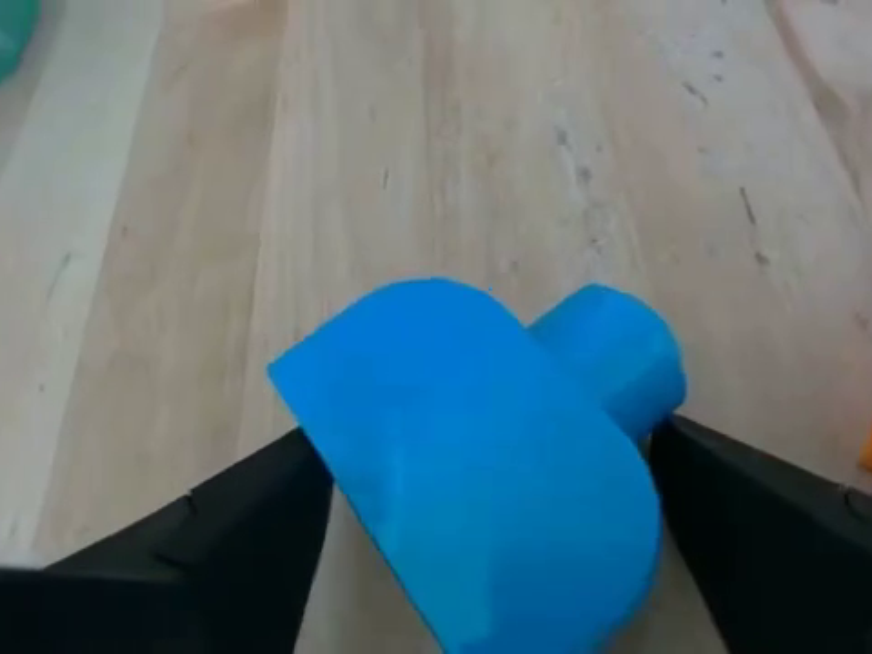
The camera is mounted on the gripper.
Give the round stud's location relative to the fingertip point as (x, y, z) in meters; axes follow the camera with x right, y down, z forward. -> (0.018, -0.016, -0.020)
